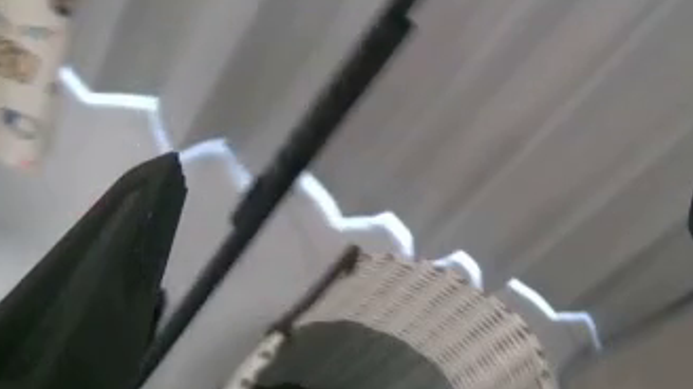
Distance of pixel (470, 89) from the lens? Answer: The depth is 1.244 meters.
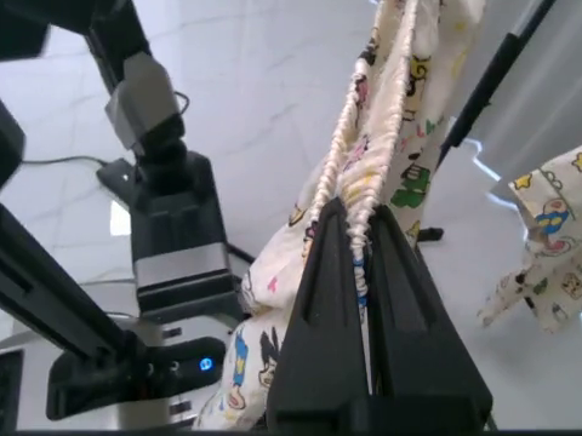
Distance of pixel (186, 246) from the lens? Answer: The depth is 0.649 meters.
